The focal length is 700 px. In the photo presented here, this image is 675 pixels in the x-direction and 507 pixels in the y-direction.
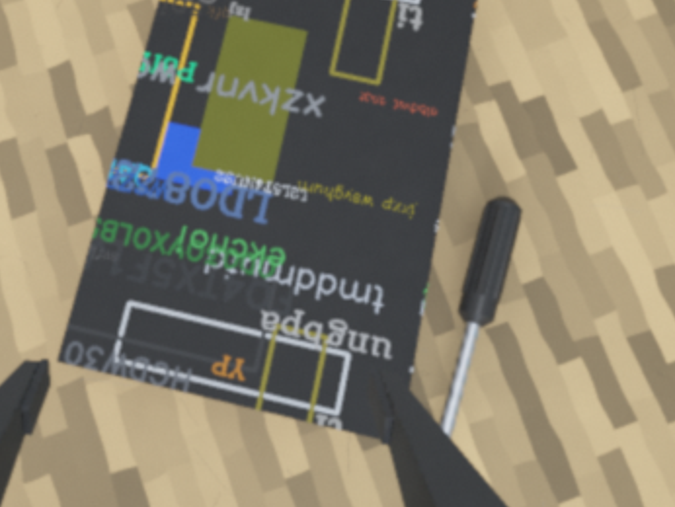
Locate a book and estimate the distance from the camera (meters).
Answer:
[277, 180], 0.252 meters

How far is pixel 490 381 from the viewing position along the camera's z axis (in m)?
0.27

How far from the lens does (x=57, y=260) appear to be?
25.1cm

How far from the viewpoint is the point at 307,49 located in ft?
0.86

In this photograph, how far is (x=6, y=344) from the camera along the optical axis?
0.24m

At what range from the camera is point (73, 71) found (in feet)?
0.86

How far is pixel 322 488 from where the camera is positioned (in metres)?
0.25

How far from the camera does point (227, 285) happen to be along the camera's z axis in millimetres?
243

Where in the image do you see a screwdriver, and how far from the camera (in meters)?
[480, 295], 0.258 meters
